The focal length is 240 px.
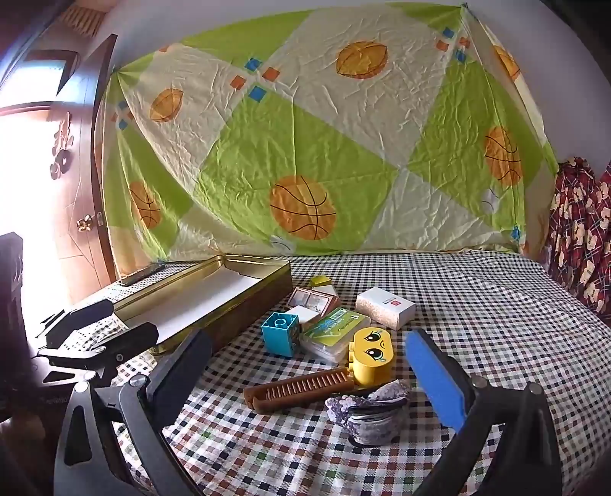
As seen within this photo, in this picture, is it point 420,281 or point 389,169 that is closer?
point 420,281

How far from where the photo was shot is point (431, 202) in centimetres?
48.3

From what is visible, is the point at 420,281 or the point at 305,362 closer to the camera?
the point at 305,362

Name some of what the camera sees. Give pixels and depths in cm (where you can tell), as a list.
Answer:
- open gold tin [251,294]: 32.2 cm
- wooden door [76,171]

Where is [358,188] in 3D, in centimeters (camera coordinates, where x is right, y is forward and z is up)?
(11.4, 50.5, 16.7)

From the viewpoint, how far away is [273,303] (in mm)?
372

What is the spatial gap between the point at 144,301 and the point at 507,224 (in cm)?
83.7

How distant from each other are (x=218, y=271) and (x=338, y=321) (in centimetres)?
33.3

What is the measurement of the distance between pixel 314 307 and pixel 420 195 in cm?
37.2

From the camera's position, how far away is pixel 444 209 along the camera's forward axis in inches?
18.96

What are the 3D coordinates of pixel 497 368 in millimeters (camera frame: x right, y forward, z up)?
(202, 170, -113)

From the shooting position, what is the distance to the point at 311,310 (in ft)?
0.948

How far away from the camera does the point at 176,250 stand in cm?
64.2

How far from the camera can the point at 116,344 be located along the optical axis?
10.0cm

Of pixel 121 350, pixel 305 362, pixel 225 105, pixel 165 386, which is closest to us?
pixel 165 386

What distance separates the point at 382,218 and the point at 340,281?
0.627 ft

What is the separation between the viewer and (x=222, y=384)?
0.210 m

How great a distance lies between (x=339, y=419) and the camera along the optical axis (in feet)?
0.486
